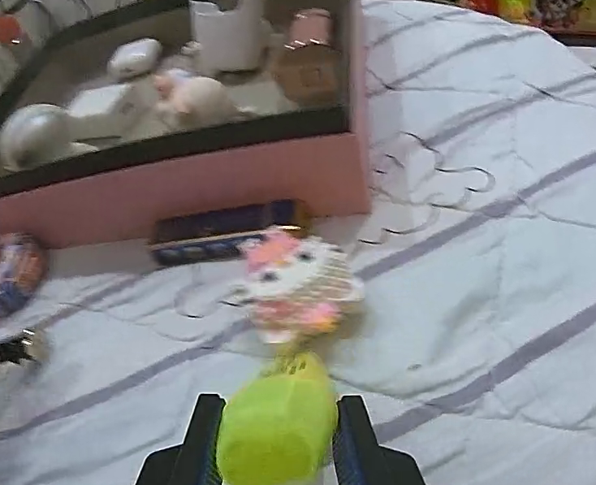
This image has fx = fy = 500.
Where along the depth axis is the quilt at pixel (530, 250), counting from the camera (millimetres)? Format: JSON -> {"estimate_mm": 198}
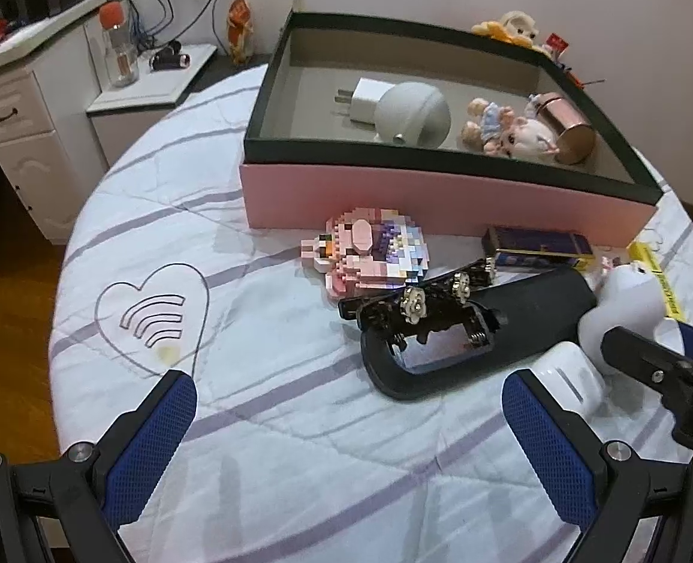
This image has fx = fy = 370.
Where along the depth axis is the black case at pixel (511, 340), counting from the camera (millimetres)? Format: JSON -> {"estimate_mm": 169}
